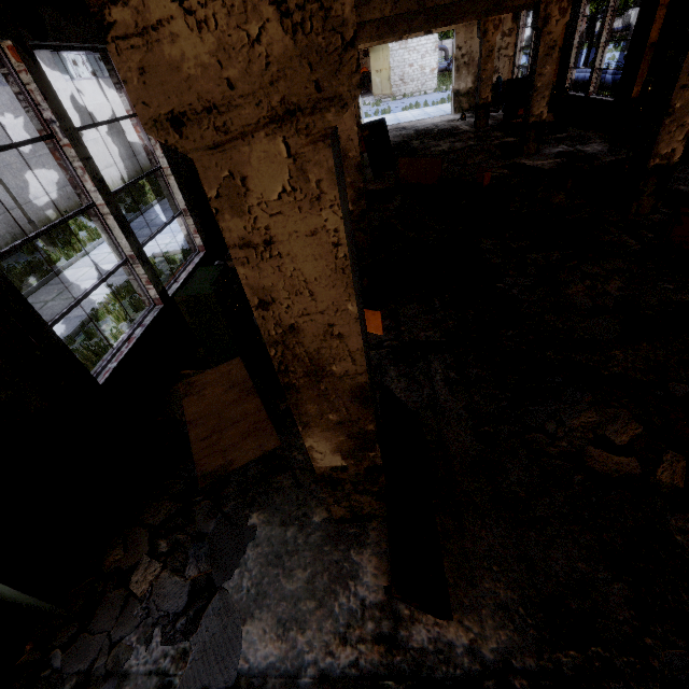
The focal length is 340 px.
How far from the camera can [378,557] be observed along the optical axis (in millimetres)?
3137

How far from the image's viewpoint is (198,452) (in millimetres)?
3357

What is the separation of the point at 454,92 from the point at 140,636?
25823 mm

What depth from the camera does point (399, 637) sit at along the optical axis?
2684 mm

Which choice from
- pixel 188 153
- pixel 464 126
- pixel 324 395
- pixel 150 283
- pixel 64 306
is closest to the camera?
pixel 188 153

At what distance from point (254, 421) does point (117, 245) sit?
3.33 meters

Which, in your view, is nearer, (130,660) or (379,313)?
(130,660)

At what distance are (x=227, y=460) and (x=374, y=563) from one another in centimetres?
163

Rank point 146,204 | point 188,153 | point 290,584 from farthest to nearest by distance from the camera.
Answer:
point 146,204 → point 290,584 → point 188,153

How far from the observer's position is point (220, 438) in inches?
136

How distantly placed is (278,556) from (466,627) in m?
1.70

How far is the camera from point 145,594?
318 centimetres

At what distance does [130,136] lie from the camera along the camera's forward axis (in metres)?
20.0

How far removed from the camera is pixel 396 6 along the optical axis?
5.44 m

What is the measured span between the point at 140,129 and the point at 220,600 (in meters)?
6.67

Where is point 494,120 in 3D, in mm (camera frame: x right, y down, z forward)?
(7677, -11474, 17609)

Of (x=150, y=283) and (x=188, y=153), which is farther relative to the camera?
(x=150, y=283)

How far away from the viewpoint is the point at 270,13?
1085mm

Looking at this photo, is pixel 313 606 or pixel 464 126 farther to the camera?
pixel 464 126

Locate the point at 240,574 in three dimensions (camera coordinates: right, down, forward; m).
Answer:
(-0.97, 2.14, 3.21)

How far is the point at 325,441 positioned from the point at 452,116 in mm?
23632

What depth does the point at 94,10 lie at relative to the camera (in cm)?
109

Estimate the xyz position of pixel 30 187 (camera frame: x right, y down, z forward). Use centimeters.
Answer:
(-1256, -627, 1379)
